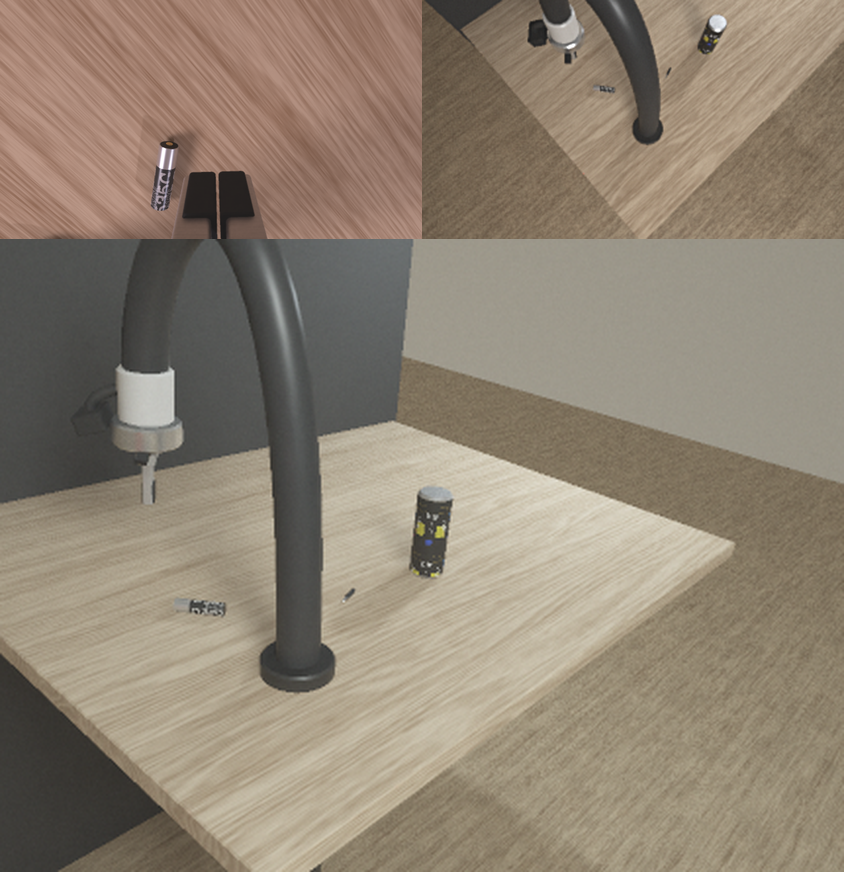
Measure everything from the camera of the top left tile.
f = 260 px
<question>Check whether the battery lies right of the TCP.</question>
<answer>No.</answer>
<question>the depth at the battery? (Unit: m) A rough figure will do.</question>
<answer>Roughly 0.24 m.</answer>
